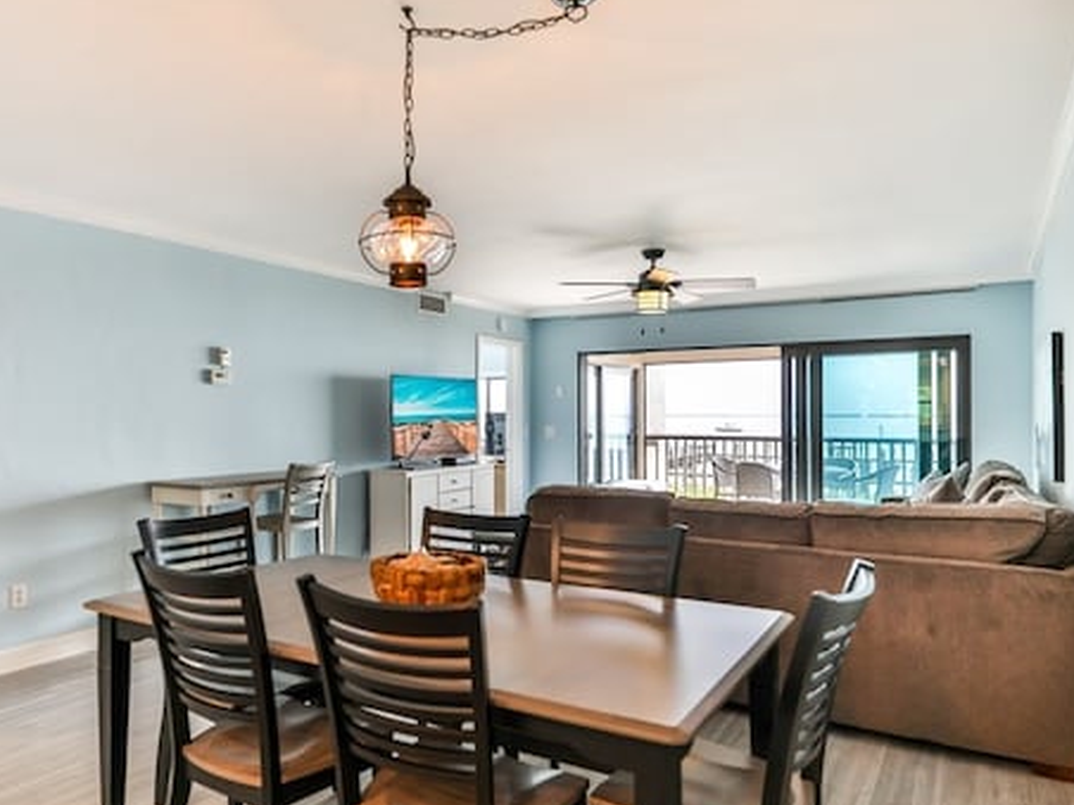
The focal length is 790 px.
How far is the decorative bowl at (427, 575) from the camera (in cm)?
193.9
